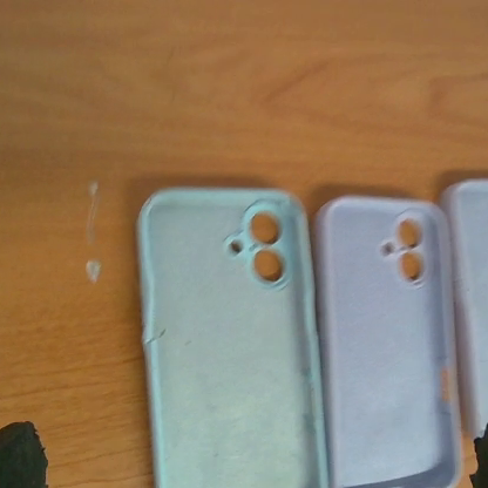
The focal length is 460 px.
The distance separating the empty teal phone case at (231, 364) from the fingertips is 0.111 m.
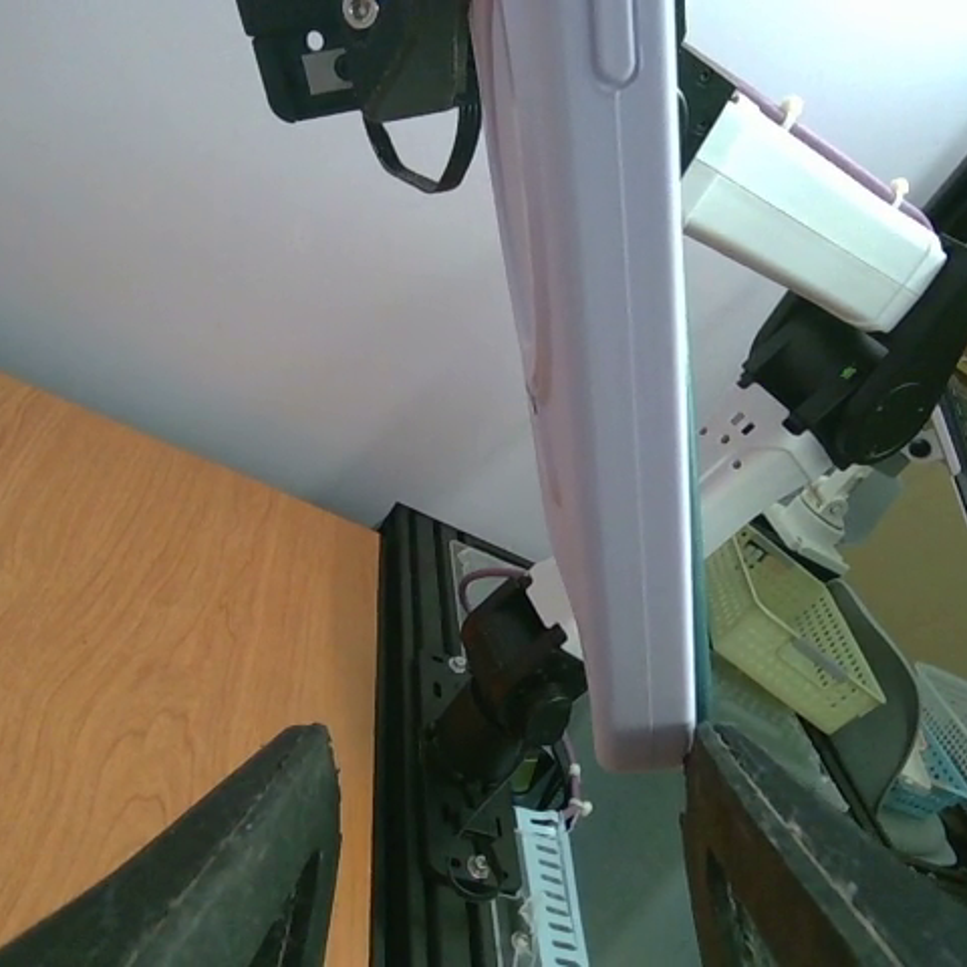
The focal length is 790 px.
The distance separating the phone case at (595, 403) from the fingertips is 0.048 m.
